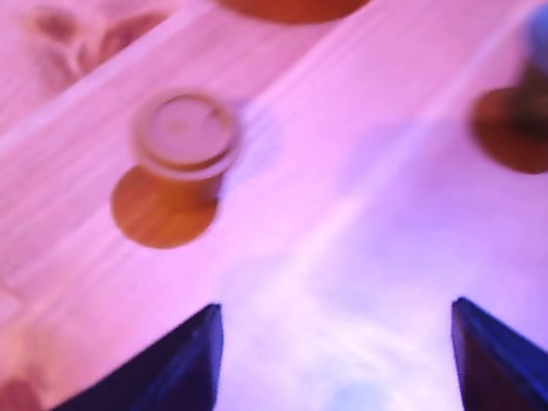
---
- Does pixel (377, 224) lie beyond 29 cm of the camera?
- no
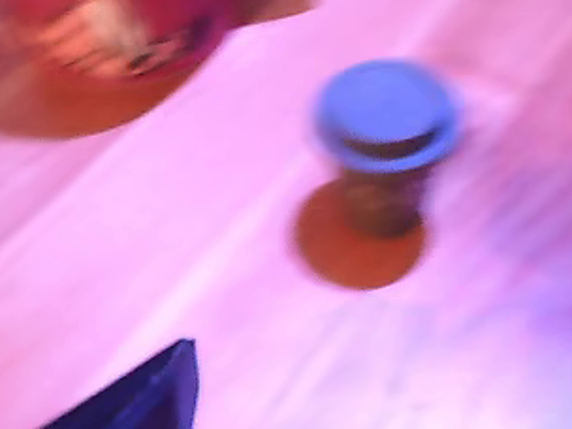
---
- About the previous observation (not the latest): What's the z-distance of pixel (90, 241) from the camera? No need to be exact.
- 19 cm
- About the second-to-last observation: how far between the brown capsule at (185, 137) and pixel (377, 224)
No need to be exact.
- 7 cm
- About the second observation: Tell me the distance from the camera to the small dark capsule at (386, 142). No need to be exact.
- 19 cm
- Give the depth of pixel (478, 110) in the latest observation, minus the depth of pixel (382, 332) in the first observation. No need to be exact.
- 6 cm
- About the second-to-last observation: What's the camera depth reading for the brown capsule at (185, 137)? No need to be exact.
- 18 cm
